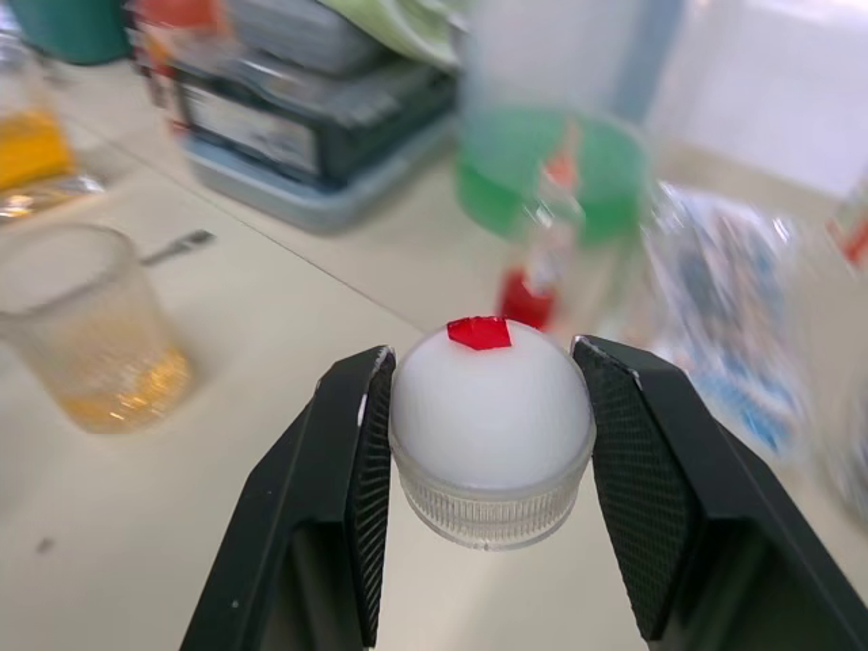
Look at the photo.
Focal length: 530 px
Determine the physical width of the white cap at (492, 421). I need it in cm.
3.4
